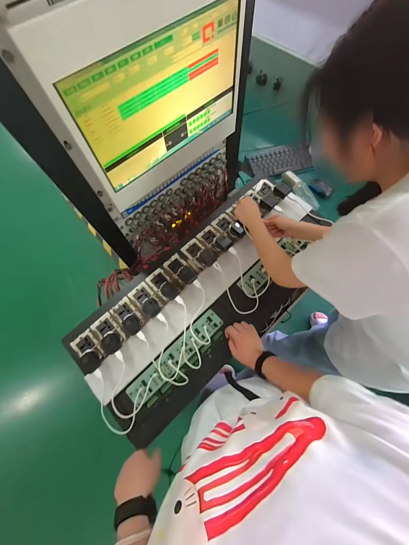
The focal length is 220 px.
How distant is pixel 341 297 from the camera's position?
413mm

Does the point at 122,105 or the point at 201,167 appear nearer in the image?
the point at 122,105

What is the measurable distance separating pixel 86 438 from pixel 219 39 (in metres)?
2.601

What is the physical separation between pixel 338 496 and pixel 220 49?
75.3cm

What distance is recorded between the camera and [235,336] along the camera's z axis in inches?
23.50

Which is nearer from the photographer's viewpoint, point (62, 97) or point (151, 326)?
point (62, 97)

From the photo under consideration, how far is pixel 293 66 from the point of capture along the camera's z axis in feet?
3.274

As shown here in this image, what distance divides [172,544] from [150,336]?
0.473 metres

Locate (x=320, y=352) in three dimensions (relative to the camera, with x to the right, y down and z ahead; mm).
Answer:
(344, 238, 666)

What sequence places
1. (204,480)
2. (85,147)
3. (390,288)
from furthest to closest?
1. (85,147)
2. (390,288)
3. (204,480)

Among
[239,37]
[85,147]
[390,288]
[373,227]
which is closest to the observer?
[373,227]

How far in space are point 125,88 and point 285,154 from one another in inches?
27.55

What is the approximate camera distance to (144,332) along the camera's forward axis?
0.658m

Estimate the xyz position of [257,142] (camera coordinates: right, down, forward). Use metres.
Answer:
(0.246, -0.605, 1.040)

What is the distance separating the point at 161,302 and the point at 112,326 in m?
0.161

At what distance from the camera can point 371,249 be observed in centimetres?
33.4

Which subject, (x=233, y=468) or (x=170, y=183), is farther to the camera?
(x=170, y=183)

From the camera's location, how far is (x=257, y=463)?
245 mm

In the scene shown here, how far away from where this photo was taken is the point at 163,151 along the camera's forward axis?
1.886 ft

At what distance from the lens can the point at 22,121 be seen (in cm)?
37.3

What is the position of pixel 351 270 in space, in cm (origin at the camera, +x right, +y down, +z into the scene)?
(24.8, -0.3, 37.7)

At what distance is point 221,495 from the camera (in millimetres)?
227

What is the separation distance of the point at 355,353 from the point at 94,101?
0.759 meters
